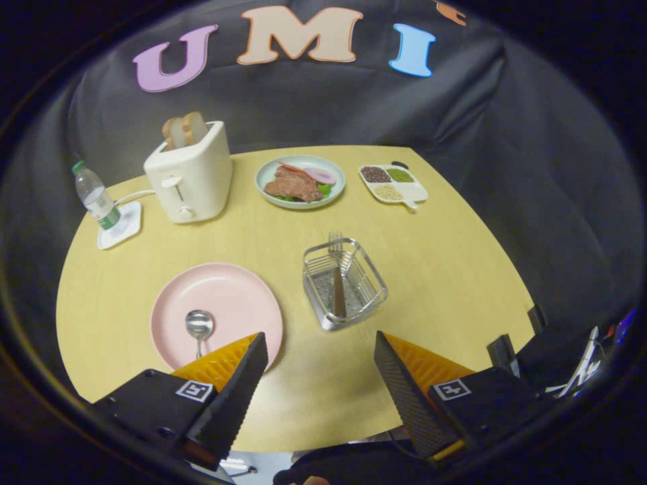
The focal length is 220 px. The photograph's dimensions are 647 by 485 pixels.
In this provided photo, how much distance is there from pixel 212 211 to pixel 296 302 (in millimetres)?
256

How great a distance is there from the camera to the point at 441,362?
0.285 ft

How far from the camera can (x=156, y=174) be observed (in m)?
0.273

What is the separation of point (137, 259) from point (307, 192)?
386mm

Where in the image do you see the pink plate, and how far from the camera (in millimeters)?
(222, 296), 305 millimeters

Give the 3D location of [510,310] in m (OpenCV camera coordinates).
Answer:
(0.411, 0.166, 0.329)

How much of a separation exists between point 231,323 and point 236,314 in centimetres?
1.7

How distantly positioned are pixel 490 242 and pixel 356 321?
444 mm

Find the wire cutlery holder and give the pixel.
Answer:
(344,284)

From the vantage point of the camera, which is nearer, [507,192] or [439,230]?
[439,230]

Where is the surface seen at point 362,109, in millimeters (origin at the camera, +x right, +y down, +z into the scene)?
(129, -514, 603)

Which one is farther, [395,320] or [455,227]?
[455,227]

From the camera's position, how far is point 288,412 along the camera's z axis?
0.676ft

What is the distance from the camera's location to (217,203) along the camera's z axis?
0.391 meters

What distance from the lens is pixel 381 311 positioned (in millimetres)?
327

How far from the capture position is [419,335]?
0.301 meters

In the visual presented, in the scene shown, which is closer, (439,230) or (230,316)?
(230,316)

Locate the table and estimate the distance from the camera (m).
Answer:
[464,269], 0.396 m

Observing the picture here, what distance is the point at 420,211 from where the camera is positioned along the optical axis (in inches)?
19.62

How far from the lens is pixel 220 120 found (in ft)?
1.781
